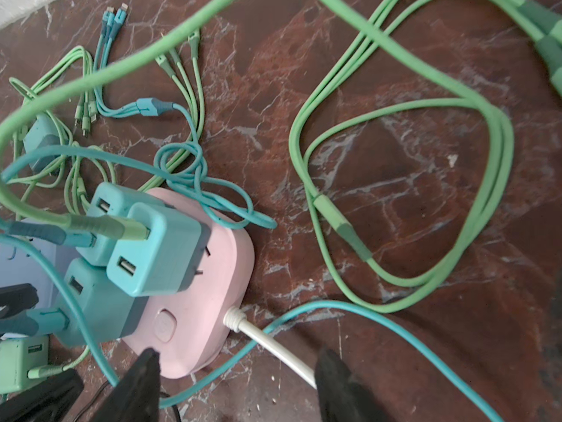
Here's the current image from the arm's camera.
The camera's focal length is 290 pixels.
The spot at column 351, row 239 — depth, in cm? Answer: 16.5
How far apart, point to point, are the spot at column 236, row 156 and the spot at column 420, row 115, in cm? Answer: 11.7
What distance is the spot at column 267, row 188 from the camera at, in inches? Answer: 7.9
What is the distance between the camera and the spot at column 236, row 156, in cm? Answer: 21.2
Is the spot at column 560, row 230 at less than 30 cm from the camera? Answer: yes
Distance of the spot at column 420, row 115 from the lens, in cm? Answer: 17.6
